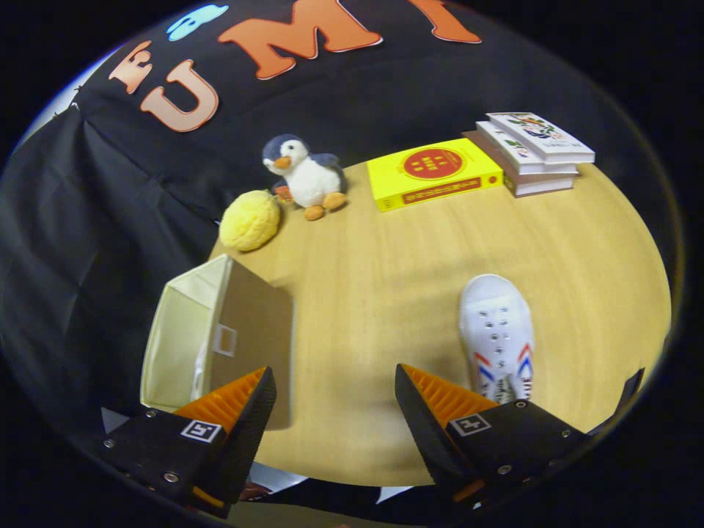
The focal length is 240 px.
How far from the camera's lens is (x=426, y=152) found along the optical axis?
0.472 meters

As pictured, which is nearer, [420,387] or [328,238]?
[420,387]

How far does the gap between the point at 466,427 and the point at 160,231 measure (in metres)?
1.156

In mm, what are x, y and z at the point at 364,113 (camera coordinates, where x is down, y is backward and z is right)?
(-491, -557, 48)

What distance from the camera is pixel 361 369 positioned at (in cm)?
29.7

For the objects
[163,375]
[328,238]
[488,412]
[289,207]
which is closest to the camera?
[488,412]

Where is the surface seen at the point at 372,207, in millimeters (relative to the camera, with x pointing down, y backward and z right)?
(-134, -483, 43)

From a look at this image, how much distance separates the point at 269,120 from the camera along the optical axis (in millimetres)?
589

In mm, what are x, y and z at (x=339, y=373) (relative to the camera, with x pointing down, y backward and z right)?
(174, -302, -14)

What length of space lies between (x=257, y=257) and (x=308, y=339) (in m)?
0.284

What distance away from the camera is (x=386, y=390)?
0.266m

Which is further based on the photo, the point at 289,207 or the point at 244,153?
the point at 244,153

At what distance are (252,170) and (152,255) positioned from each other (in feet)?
1.999

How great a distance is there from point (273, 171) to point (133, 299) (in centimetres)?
86.4

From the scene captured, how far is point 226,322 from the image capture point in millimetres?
239

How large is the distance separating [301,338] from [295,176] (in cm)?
37.0

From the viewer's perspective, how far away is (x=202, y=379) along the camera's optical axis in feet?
0.574

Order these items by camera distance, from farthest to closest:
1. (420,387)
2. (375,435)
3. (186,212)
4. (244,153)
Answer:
(186,212)
(244,153)
(375,435)
(420,387)

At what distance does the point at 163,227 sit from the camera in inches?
31.35

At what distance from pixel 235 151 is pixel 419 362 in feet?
2.952

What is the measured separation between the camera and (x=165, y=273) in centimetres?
84.1

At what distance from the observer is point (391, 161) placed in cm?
49.3

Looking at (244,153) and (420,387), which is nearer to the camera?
(420,387)
